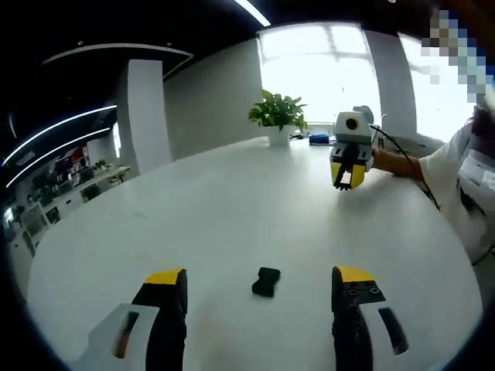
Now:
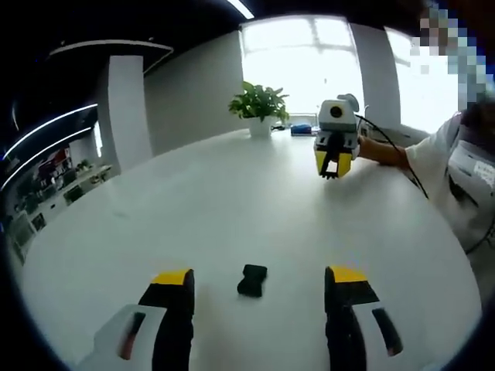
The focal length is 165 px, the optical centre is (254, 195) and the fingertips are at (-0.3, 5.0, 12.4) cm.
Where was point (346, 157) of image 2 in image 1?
[360, 169]
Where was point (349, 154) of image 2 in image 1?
[363, 166]
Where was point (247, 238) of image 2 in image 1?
[263, 243]
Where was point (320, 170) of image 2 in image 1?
[334, 181]
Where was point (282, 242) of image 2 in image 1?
[296, 248]
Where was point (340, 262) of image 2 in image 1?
[349, 264]
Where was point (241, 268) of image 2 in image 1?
[256, 270]
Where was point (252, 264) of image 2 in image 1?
[266, 267]
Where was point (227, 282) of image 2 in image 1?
[241, 283]
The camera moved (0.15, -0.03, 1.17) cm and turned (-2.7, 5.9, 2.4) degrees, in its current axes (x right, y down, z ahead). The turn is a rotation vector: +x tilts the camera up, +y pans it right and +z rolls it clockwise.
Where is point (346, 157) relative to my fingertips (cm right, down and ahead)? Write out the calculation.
Match in image 1: (360, 169)
Lens distortion: too large to triangulate
Estimated depth ≈ 24.5 cm
Right of the camera ≈ 15.8 cm
Down from the camera ≈ -6.5 cm
From the fingertips = (right, down, depth) - fingertips = (15.8, -6.5, 24.5) - (-0.3, 5.0, 12.4) = (16.1, -11.5, 12.1) cm
If I closed now, would that point be between the fingertips? no
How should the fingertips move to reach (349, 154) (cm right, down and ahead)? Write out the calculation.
Match in image 1: (363, 166)
Lens distortion: too large to triangulate
Estimated depth ≈ 24.4 cm
Right of the camera ≈ 16.4 cm
Down from the camera ≈ -6.9 cm
From the fingertips = (right, down, depth) - fingertips = (16.4, -6.9, 24.4) - (-0.3, 5.0, 12.4) = (16.7, -11.9, 12.0) cm
If I closed now, would that point be between the fingertips? no
